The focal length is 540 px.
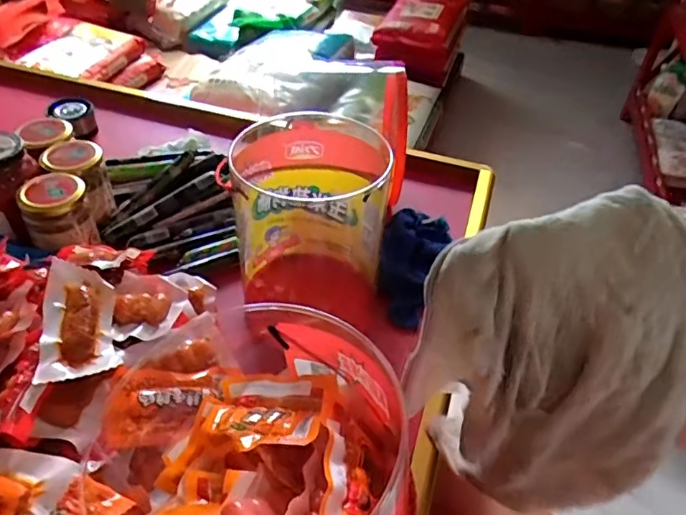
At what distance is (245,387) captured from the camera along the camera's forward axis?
1.262 ft

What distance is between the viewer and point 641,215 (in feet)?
0.960

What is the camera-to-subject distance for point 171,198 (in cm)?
63.7

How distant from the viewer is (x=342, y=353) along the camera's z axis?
0.359 meters

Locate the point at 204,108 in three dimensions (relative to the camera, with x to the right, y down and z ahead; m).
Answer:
(-0.217, -0.232, 0.838)

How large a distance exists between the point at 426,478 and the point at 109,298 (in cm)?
30.9

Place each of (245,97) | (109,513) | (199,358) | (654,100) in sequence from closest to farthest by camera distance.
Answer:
(109,513) → (199,358) → (245,97) → (654,100)

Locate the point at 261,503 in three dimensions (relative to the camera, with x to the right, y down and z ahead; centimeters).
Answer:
(-4.7, 14.0, 30.9)

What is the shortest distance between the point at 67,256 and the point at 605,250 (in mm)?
451

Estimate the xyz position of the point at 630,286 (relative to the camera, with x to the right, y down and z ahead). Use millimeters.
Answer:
(149, 15, 289)

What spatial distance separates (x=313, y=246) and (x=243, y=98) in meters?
1.289

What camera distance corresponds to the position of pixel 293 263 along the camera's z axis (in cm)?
54.5

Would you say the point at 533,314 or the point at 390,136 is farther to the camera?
the point at 390,136

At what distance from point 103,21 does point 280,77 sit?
3.652 ft

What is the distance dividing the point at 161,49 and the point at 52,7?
0.477 metres

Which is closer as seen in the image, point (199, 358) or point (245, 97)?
point (199, 358)

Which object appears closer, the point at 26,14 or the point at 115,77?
the point at 115,77

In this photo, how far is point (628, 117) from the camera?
2.310 metres

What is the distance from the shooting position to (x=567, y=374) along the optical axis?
0.309m

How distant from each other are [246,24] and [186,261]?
2.023 metres

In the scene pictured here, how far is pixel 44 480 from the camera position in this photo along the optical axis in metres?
0.338

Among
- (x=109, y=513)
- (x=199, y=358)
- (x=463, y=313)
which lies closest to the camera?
(x=463, y=313)

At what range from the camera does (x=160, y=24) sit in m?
2.414
